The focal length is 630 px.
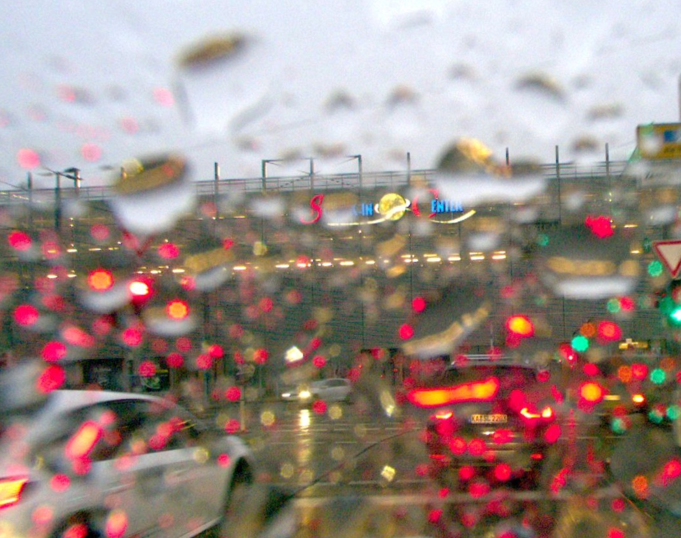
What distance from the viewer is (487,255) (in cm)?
6617

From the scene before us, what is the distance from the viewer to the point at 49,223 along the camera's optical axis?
12354mm

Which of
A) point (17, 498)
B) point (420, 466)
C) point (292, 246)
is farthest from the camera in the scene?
point (292, 246)

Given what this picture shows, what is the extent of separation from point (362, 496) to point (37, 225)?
7694 millimetres

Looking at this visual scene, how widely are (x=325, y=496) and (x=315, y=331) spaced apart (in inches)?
2455

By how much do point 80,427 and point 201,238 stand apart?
8.87 m

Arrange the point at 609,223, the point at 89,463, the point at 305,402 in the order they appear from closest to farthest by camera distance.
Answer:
the point at 89,463 → the point at 609,223 → the point at 305,402

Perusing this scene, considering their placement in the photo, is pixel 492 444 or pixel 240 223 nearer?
pixel 492 444

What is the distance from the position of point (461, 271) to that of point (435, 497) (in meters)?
60.4

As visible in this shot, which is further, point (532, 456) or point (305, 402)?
point (305, 402)

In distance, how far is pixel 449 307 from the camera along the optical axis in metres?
66.4

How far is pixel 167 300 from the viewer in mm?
12700

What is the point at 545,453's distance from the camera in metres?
7.43

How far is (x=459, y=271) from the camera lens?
6688 cm

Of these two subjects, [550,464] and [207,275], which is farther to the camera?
[207,275]

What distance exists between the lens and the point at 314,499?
767cm

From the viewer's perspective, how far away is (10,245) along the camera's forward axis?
283 ft

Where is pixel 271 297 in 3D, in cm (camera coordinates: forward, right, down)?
(7161, -679, 329)

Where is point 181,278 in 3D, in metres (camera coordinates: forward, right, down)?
(12.84, -2.81, 0.24)

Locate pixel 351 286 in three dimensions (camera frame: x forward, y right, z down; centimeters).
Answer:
(6966, 160, 191)

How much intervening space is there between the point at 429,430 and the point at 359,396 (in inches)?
1101

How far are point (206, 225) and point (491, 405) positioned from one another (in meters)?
7.20

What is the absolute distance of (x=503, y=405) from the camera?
7.71 meters
